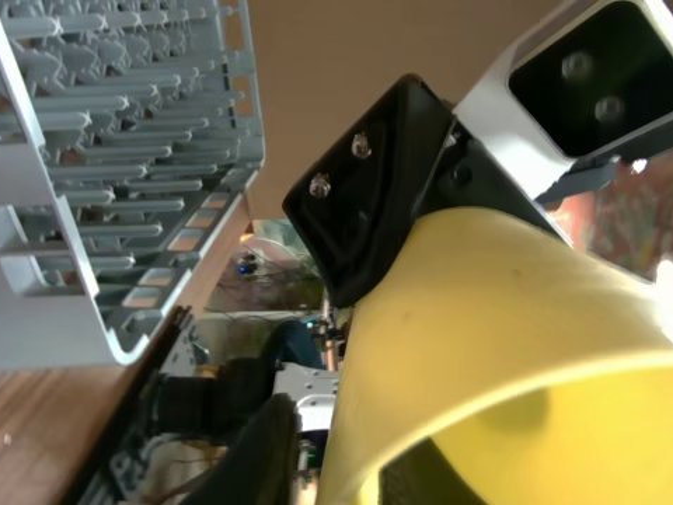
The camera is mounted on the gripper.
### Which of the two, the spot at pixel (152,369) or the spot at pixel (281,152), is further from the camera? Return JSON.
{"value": "spot at pixel (281,152)"}

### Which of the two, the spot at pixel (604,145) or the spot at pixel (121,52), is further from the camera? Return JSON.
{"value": "spot at pixel (121,52)"}

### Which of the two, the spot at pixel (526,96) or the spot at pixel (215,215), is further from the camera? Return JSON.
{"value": "spot at pixel (215,215)"}

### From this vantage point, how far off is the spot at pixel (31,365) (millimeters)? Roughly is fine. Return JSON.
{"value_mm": 312}

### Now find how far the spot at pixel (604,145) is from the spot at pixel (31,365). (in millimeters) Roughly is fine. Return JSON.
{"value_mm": 360}

